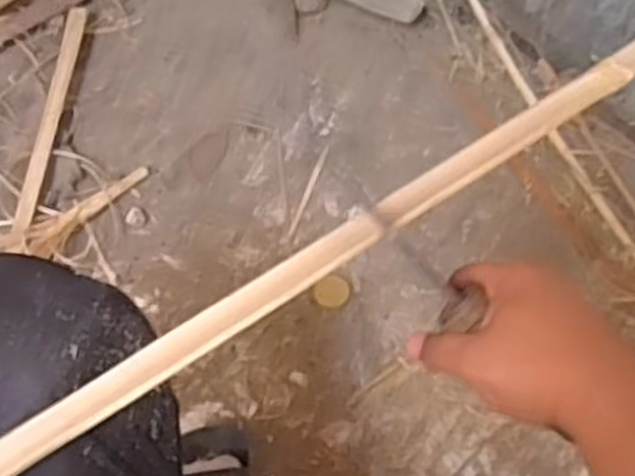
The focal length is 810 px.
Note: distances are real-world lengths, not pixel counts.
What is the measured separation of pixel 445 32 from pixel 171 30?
1.145ft

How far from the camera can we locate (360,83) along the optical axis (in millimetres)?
1036

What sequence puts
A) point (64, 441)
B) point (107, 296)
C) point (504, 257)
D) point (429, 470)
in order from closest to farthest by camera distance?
point (64, 441), point (107, 296), point (429, 470), point (504, 257)

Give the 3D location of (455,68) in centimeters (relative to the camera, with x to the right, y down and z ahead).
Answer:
(17.3, -20.9, 104.8)

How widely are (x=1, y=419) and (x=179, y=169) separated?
0.591 m

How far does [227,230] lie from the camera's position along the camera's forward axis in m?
0.929

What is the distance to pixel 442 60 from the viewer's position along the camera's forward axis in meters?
1.055

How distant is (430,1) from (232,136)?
333 millimetres

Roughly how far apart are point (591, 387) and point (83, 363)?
26.1 centimetres

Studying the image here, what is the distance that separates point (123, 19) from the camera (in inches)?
41.49

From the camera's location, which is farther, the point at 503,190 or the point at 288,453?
the point at 503,190

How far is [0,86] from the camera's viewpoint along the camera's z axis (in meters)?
0.994

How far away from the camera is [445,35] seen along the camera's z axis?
3.545ft

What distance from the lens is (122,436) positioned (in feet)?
1.419

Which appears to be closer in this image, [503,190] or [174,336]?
[174,336]

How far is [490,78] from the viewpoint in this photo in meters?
1.032

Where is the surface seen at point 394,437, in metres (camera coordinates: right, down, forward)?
(0.080, 0.207, 0.823)

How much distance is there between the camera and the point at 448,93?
102.7 cm

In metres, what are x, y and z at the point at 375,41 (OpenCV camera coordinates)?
(0.075, -0.248, 1.074)

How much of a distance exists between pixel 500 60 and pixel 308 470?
1.865 feet

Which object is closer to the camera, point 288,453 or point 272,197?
point 288,453

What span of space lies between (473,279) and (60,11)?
777mm

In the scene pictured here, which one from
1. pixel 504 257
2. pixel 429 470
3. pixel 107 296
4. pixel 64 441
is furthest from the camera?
pixel 504 257
